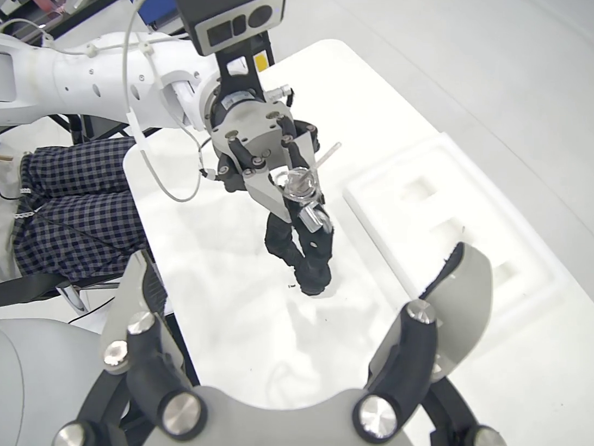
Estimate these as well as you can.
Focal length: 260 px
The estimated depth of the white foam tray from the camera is 43 centimeters.
